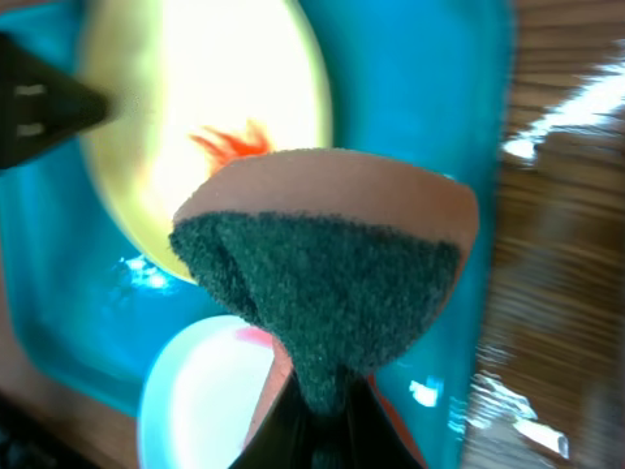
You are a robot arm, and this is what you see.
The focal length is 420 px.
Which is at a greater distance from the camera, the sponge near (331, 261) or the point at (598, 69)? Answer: Probably the point at (598, 69).
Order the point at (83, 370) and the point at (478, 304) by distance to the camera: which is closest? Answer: The point at (478, 304) is closer to the camera.
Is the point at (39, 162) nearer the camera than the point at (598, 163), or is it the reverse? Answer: Looks like the point at (598, 163).
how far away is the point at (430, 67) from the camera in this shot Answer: I'd estimate 7.4 in.
